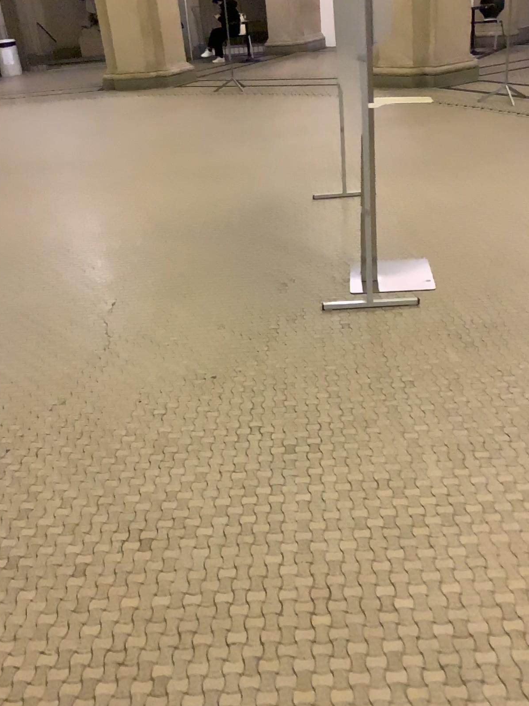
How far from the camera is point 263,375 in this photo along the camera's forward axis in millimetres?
2686

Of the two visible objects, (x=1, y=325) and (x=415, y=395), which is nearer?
(x=415, y=395)

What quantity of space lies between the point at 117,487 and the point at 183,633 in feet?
2.01

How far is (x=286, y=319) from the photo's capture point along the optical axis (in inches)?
122

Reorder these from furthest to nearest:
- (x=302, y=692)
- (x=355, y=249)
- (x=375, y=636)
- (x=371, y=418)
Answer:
(x=355, y=249), (x=371, y=418), (x=375, y=636), (x=302, y=692)

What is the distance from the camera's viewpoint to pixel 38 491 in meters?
2.19

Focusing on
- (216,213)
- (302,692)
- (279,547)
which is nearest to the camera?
(302,692)

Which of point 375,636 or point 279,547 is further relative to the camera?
point 279,547

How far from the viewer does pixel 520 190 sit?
4422mm

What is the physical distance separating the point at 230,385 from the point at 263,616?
3.59ft

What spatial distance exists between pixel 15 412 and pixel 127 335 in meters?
0.65

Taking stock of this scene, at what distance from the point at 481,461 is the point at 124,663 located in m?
1.15

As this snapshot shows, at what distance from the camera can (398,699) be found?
146 cm

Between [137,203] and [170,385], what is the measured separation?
2.61m

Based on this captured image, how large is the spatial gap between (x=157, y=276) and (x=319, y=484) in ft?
6.43

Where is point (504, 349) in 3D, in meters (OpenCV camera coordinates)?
(0.92, -0.02, 2.67)

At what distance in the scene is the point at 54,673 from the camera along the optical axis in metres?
1.60

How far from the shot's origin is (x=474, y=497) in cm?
197

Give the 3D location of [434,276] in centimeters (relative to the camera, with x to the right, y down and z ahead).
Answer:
(82, -37, 336)

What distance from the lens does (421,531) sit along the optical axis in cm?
187

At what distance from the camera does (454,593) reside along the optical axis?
1.67 m

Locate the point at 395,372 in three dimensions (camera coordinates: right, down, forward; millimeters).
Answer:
(489, 72, 2611)

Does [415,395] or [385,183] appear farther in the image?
[385,183]
